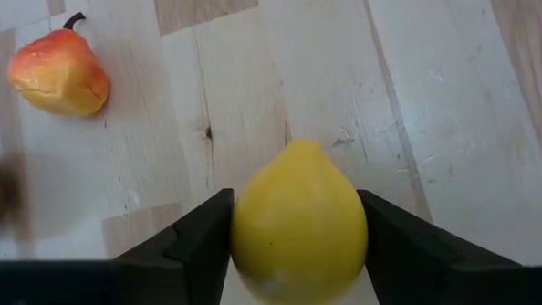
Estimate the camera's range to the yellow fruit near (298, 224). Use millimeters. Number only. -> 78
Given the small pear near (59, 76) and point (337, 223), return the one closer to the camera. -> point (337, 223)
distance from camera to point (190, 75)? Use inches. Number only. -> 5.1
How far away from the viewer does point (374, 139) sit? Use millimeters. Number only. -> 117
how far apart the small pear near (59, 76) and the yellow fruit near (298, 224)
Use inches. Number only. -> 4.1
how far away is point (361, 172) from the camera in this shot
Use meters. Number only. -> 0.116
